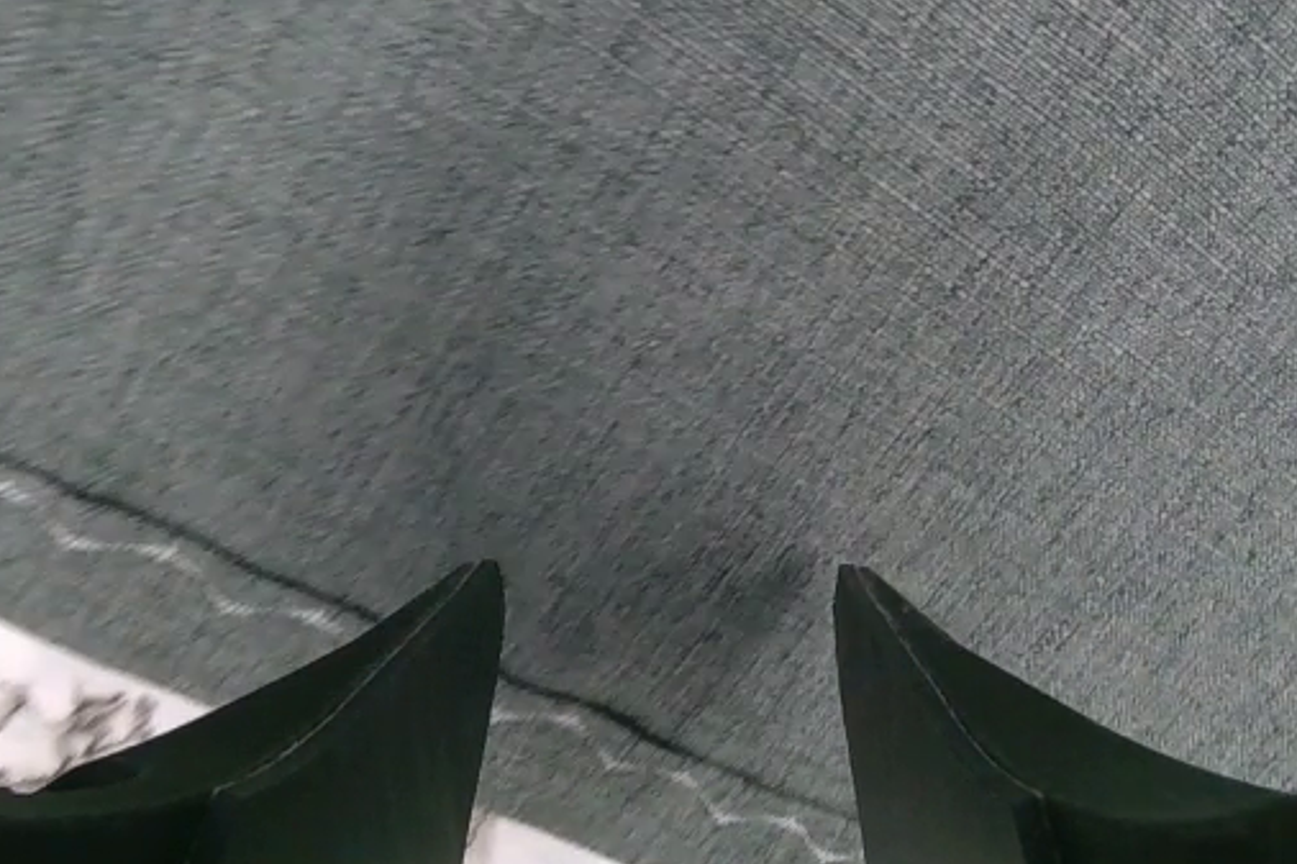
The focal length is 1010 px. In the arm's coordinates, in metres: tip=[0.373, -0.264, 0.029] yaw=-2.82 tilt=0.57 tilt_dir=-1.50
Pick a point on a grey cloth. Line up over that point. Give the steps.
Grey cloth: pixel (677, 224)
Where the gripper would land: (657, 556)
Error right in the picture ≈ 0.004 m
Error up in the picture ≈ 0.052 m
Picture right, in the arm's axes = (cos(yaw), sin(yaw)) = (cos(-2.82), sin(-2.82)) = (-0.949, -0.316)
Picture up, in the arm's axes = (-sin(yaw), cos(yaw)) = (0.316, -0.949)
Move = error right × picture right + error up × picture up = 0.004 × (-0.949, -0.316) + 0.052 × (0.316, -0.949) = (0.013, -0.051) m
Target = tip + move = (0.373, -0.264) + (0.013, -0.051) = (0.386, -0.315) m
Length of the move = √(0.013² + (-0.051)²) = 0.053 m
Lined up already (within 0.02 m)? 0.053 ≥ 0.02, so no
